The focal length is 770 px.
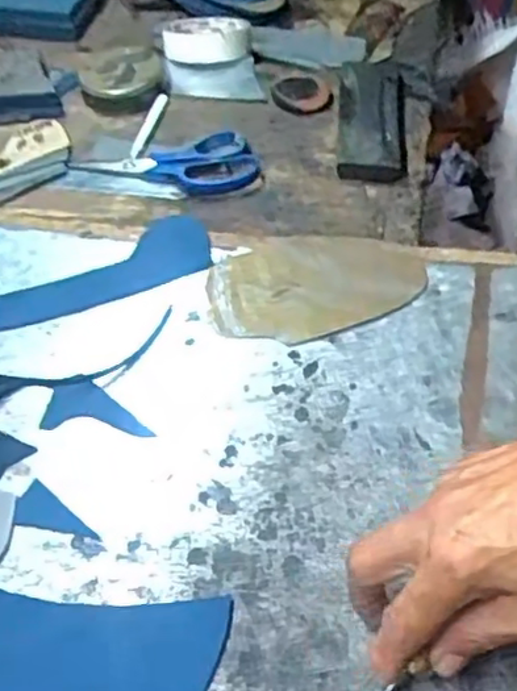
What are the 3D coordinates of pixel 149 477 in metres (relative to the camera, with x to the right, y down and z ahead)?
(-0.064, 0.077, 0.447)

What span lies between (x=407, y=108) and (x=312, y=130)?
0.291 feet

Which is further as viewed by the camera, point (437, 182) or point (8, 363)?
point (437, 182)

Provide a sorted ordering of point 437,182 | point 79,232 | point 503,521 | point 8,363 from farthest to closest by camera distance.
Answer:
point 437,182 > point 79,232 > point 8,363 > point 503,521

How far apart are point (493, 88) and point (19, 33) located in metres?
0.646

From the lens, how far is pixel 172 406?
18.78 inches

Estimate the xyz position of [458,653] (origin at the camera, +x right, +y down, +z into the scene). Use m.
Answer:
(0.088, 0.135, 0.329)

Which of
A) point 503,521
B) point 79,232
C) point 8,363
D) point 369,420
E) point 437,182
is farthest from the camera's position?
point 437,182

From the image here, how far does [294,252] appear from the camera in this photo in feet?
1.781

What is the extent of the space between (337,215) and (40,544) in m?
0.344

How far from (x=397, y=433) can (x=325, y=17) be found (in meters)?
0.576

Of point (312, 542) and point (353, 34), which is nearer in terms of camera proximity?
point (312, 542)

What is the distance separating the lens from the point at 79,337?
52.1 centimetres

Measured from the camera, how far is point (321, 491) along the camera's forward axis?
0.430 metres

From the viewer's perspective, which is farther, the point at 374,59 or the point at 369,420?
the point at 374,59

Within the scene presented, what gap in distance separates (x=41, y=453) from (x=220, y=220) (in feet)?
0.806

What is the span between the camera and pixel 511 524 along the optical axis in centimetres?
29.7

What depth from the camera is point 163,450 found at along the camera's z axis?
0.455m

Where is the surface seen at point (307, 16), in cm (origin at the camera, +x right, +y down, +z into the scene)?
(5.2, -35.1, 85.8)

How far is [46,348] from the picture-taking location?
1.692ft

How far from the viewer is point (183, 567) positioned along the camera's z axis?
40.8 centimetres

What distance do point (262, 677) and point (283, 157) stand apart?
434 millimetres

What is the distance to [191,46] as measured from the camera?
0.763 metres
